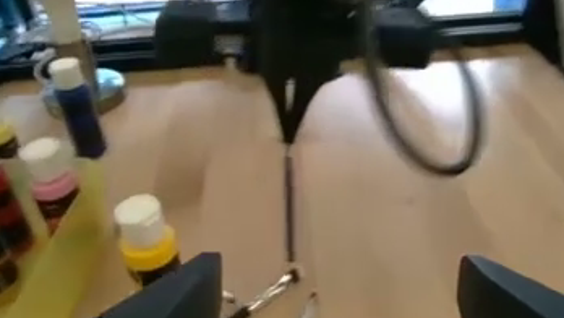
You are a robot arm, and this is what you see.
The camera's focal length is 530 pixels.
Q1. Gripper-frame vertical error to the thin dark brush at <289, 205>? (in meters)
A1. down by 0.12 meters

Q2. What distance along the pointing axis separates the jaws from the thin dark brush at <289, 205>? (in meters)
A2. 0.34 meters

